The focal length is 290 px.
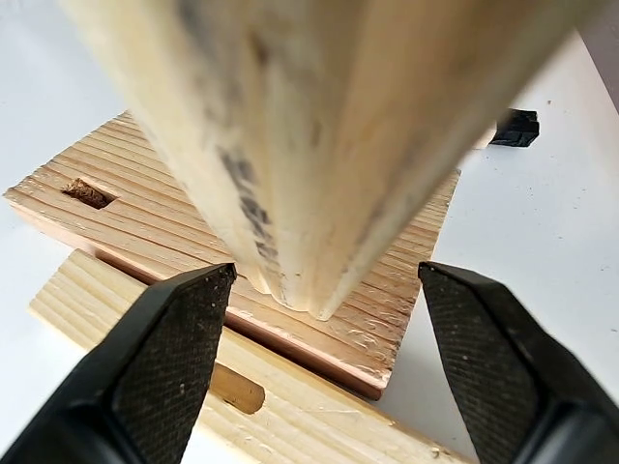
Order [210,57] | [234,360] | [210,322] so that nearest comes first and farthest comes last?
[210,57] < [210,322] < [234,360]

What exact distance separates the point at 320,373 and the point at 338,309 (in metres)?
0.027

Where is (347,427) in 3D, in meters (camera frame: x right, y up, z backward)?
(0.011, -0.062, -0.103)

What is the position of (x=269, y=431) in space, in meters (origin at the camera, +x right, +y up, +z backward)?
(-0.017, -0.064, -0.104)

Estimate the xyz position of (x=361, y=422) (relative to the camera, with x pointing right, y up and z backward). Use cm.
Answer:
(1.5, -6.1, -10.4)

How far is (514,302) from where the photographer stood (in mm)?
65

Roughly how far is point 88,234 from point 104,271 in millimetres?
21

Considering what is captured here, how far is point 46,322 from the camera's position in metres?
0.129

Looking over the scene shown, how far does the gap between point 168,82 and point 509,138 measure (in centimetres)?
24.4

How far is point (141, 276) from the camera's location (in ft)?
0.447

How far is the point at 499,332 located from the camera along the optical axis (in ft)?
0.198

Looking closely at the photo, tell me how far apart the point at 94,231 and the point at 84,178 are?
44 millimetres

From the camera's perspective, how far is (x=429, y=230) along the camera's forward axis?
0.478ft

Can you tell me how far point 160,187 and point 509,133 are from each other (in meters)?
0.239

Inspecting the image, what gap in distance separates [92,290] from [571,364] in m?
0.170

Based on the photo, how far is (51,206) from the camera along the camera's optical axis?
151mm

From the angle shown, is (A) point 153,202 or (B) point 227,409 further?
(A) point 153,202

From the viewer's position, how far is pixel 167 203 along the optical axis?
0.152 meters

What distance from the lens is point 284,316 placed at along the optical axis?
119mm

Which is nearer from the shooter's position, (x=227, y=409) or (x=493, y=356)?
(x=493, y=356)

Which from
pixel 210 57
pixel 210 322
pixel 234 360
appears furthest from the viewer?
pixel 234 360

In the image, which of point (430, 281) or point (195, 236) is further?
point (195, 236)

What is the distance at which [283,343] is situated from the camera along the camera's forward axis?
0.389 feet
